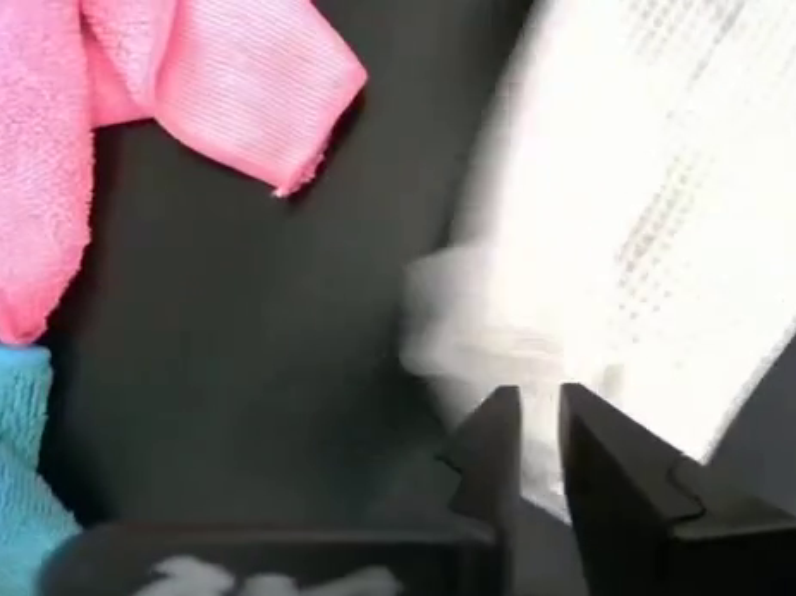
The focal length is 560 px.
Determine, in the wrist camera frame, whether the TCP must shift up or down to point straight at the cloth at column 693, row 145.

up

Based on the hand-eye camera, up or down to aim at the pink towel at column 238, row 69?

up

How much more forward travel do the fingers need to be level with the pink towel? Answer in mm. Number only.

118

